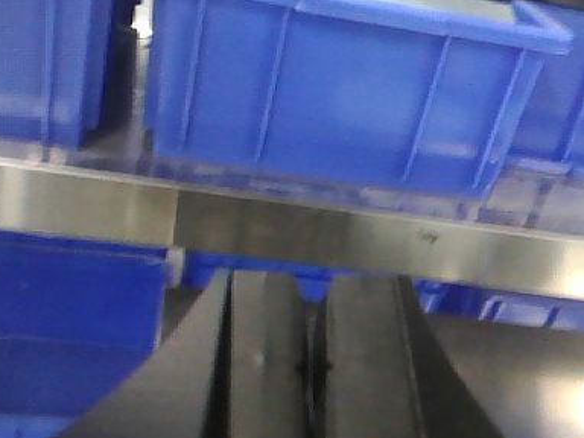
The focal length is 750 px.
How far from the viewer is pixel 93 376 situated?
1.037m

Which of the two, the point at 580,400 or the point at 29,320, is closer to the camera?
the point at 580,400

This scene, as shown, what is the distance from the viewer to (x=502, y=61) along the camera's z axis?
608mm

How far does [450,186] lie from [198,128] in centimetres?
23.4

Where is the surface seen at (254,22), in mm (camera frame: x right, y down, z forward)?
(-28, -150, 554)

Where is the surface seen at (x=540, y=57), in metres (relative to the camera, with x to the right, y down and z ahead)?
(0.206, -0.134, 0.605)

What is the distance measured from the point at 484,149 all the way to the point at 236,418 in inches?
22.97

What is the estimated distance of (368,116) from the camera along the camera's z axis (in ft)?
2.000

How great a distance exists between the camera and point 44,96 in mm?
560

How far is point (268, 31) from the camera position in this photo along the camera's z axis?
0.559 m

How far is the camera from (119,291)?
3.424ft

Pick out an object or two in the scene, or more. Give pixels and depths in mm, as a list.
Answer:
- shelf (274,227): 602 mm

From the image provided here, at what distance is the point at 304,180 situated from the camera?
2.035ft

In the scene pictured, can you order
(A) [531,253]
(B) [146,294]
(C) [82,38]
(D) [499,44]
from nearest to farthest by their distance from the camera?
(C) [82,38]
(D) [499,44]
(A) [531,253]
(B) [146,294]

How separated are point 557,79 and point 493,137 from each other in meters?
0.166

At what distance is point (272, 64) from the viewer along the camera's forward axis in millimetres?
573

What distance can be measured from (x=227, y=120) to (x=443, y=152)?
0.195 m

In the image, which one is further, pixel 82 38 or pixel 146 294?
pixel 146 294
